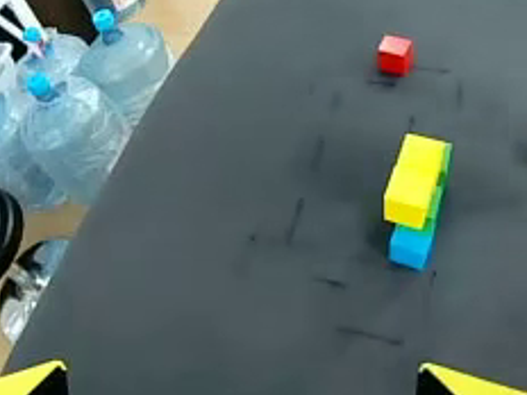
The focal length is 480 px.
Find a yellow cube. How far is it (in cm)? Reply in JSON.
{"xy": [412, 187], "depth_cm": 31.8}
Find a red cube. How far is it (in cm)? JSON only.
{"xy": [396, 51], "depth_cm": 47.5}
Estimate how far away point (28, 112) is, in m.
1.205
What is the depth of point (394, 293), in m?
0.369
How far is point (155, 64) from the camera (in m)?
1.339
